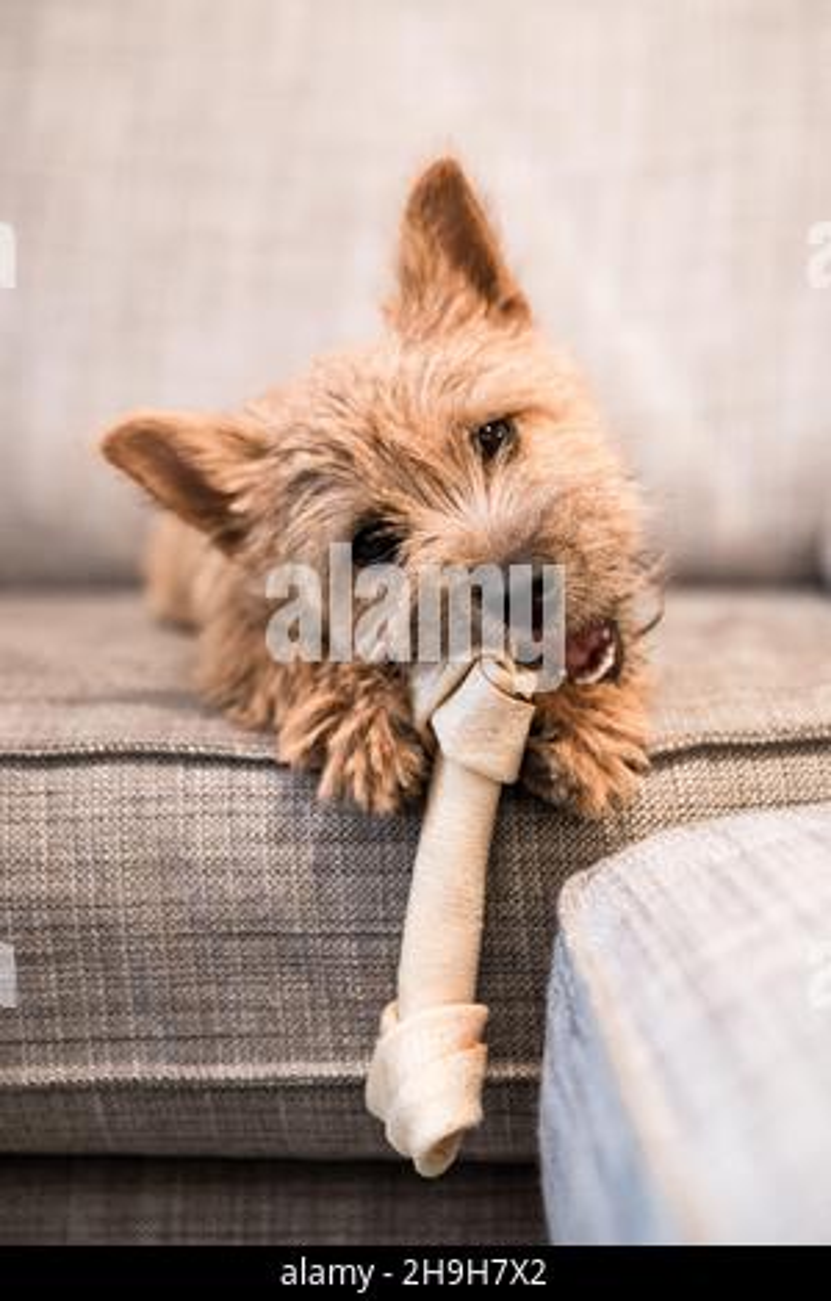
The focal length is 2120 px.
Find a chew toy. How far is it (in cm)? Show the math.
Location: (450, 914)
Edges: (416, 1169), (483, 660)
Apparent size = sqrt((483 - 416)^2 + (1169 - 660)^2) = 513 px
Physical size: about 19.8 cm
Distance = focal length * physical size / apparent size = 2120 * 19.8 / 513 = 81.8 cm
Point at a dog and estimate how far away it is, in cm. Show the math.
Location: (408, 502)
Edges: (414, 186), (419, 790)
Apparent size = sqrt((419 - 414)^2 + (790 - 186)^2) = 604 px
Physical size: about 25.3 cm
Distance = focal length * physical size / apparent size = 2120 * 25.3 / 604 = 88.8 cm
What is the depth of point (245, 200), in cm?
117.7
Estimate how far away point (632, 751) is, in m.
0.854
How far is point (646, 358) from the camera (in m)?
1.145
